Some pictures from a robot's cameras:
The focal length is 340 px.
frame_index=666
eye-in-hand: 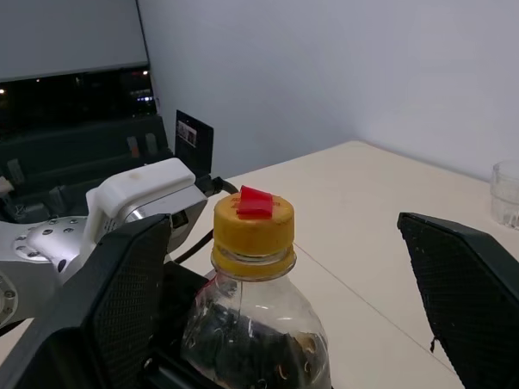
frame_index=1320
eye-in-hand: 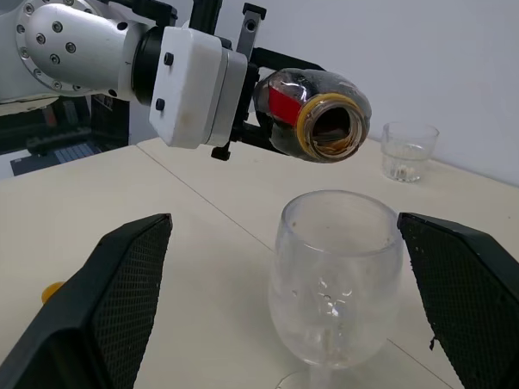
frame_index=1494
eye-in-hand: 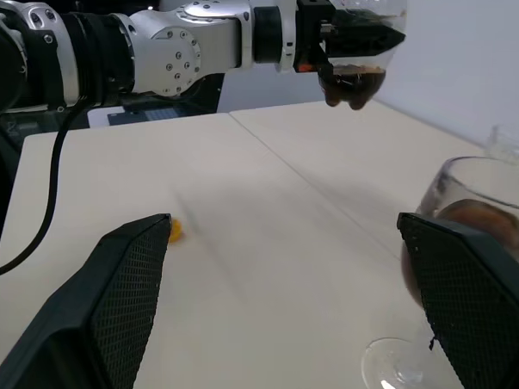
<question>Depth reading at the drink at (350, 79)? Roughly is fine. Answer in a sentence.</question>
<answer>In this image, the depth of the drink at (350, 79) is roughly 33 cm.</answer>
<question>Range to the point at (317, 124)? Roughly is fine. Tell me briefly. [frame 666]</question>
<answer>The depth of the point at (317, 124) is 91 cm.</answer>
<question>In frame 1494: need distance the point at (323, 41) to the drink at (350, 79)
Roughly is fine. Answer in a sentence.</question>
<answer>As the crow flies, the point at (323, 41) to the drink at (350, 79) is 5 cm.</answer>
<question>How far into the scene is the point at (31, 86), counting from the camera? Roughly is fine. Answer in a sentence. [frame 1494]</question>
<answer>From the look of it, the point at (31, 86) is 21 cm from the camera.</answer>
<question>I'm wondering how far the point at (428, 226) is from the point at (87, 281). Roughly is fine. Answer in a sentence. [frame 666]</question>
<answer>The 3D distance between the point at (87, 281) and the point at (428, 226) comes to 8 cm.</answer>
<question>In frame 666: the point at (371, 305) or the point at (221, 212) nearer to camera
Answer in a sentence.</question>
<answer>From the camera's viewpoint, the closer of the point at (371, 305) and the point at (221, 212) is the point at (221, 212).</answer>
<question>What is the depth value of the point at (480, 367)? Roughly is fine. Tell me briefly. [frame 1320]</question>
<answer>The point at (480, 367) is at a depth of 7 cm.</answer>
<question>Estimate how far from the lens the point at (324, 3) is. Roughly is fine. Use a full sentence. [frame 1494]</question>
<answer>The distance from the camera to the point at (324, 3) comes out to 28 cm.</answer>
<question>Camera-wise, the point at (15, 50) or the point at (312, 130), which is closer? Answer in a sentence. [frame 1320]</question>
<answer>Between the point at (15, 50) and the point at (312, 130), the one that comes first in depth is the point at (312, 130).</answer>
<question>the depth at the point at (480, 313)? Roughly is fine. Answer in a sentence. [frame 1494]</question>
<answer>The range from the camera to the point at (480, 313) is 7 cm.</answer>
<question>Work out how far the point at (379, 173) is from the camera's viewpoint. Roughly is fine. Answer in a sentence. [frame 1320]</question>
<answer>From the look of it, the point at (379, 173) is 56 cm from the camera.</answer>
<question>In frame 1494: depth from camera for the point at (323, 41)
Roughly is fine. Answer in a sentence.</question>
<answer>The point at (323, 41) lies at roughly 29 cm from the camera.</answer>
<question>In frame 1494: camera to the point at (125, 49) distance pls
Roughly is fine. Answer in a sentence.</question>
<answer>The point at (125, 49) appears at a camera distance of 24 cm.</answer>
